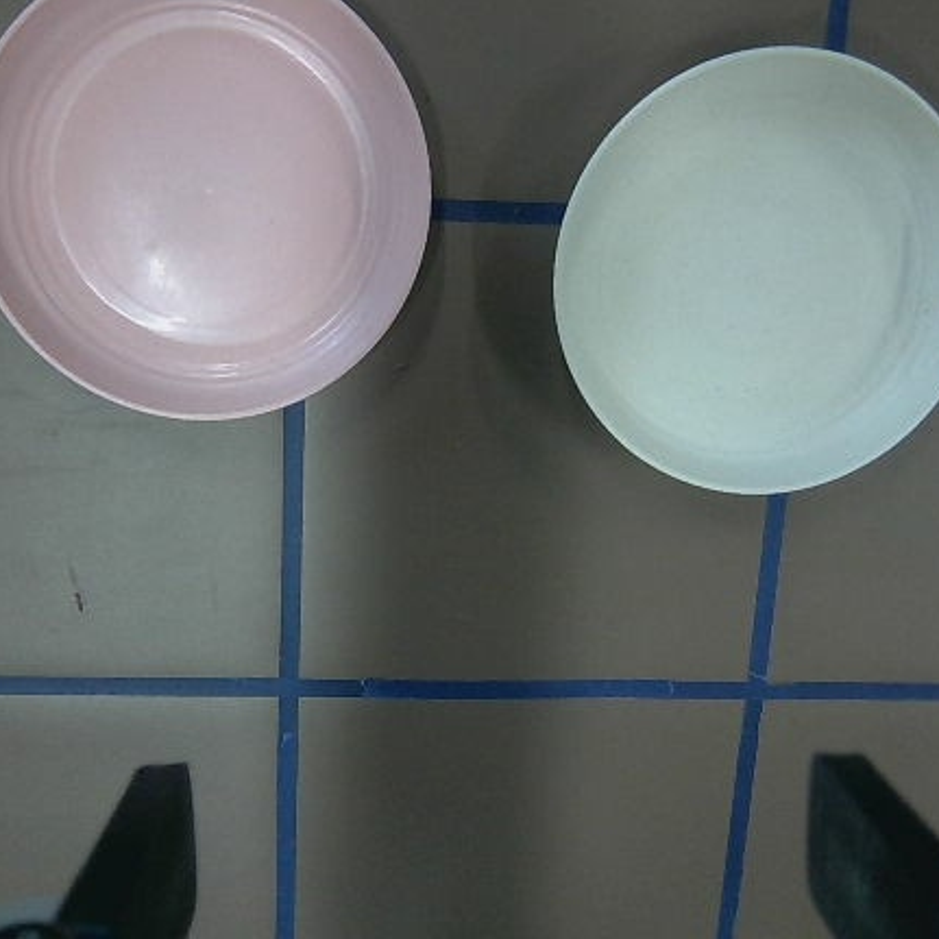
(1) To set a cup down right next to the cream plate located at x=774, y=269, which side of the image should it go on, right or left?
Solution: right
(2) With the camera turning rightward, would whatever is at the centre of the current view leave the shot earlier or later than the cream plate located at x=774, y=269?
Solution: earlier
